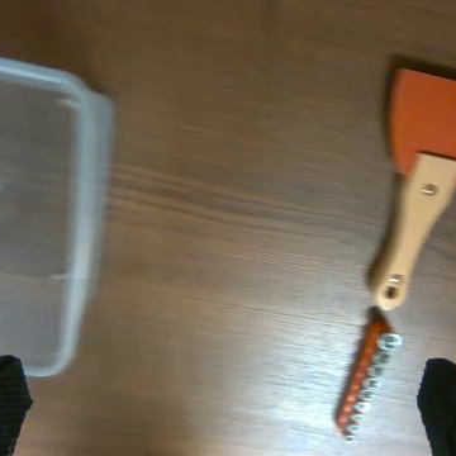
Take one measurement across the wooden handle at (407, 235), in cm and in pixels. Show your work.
True size ≈ 12.4 cm
Edge pixels: (378, 304), (441, 158)
Size in pixels = √((441 − 378)² + (304 − 158)²) = 159 px
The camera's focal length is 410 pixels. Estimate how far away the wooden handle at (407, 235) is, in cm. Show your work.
Depth = focal length × true size / size in pixels = 410 × 12.4 / 159 = 32.0 cm
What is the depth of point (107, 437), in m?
0.398
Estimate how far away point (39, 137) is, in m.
0.313
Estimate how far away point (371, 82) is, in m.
0.302
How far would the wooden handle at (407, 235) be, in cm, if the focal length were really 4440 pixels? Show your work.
Depth = focal length × true size / size in pixels = 4440 × 12.4 / 159 = 346.3 cm
